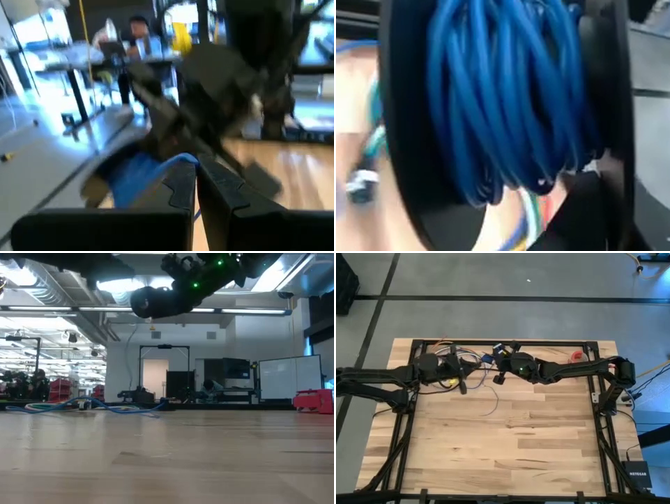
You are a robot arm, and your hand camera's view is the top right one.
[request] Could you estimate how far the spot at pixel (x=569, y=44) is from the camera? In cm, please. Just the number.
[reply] 8.9
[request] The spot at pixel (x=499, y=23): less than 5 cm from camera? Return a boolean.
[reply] false
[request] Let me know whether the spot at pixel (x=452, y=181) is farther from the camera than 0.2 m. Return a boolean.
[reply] false
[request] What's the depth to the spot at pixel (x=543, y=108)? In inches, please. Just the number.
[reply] 3.6
